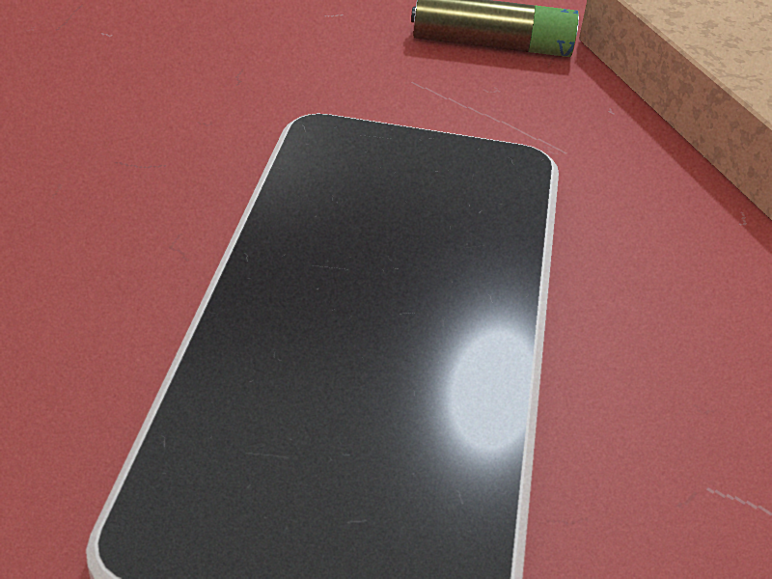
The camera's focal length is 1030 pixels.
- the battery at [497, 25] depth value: 32 cm.
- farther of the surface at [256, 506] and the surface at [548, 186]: The surface at [548, 186].
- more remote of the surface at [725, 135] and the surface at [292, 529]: The surface at [725, 135].
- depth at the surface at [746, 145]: 27 cm.
